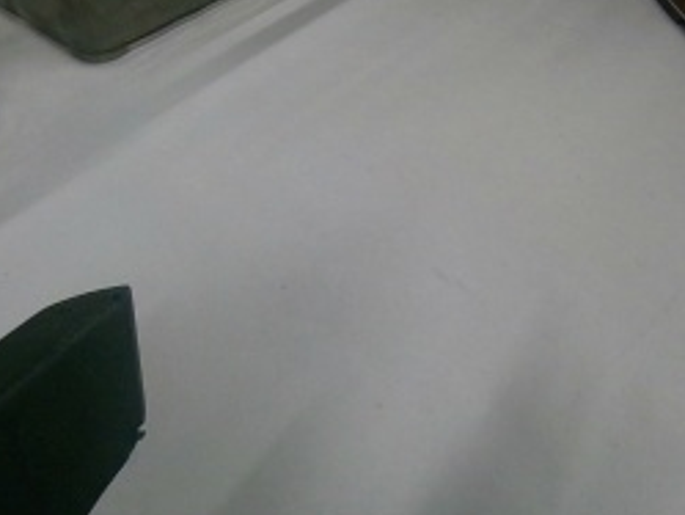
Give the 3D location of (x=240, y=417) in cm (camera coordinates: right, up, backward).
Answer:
(-2.3, -3.6, -13.4)

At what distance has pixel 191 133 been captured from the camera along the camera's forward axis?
18.9 centimetres

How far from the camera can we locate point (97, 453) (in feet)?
0.25

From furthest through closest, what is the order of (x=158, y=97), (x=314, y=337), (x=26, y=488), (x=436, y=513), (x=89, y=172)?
1. (x=158, y=97)
2. (x=89, y=172)
3. (x=314, y=337)
4. (x=436, y=513)
5. (x=26, y=488)

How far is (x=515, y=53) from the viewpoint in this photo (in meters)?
0.23

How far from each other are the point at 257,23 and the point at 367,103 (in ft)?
0.19

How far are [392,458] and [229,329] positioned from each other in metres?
0.05

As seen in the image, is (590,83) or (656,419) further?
(590,83)

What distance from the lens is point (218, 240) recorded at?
164 mm

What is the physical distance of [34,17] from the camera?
203 mm

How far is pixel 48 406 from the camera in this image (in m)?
0.07

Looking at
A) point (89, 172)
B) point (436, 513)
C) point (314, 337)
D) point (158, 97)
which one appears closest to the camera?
point (436, 513)

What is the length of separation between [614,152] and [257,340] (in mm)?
142

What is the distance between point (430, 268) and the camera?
0.542 feet

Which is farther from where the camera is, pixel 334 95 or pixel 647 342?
pixel 334 95

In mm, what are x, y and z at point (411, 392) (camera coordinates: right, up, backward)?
(17, -32, -142)

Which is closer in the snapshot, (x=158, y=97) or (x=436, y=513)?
(x=436, y=513)

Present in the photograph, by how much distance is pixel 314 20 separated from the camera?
0.23m

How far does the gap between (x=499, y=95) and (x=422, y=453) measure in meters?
0.14

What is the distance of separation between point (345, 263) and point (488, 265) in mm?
41

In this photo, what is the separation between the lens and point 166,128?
0.19 metres

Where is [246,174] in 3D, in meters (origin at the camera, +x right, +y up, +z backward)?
(-0.028, 0.025, -0.180)

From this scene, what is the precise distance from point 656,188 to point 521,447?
110 millimetres
